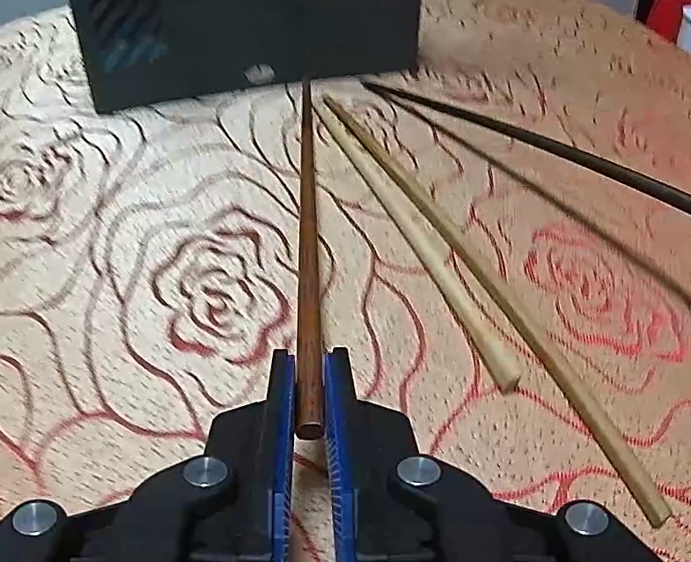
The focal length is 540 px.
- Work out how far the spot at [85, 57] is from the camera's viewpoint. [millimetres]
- I'd estimate 265 mm.
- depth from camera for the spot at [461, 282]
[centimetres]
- Around 20.3 cm.
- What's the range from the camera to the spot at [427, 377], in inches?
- 6.8 in from the camera.
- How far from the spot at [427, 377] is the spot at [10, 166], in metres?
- Looks like 0.245 m.
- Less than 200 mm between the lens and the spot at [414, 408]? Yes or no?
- Yes
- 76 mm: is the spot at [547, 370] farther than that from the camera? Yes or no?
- Yes
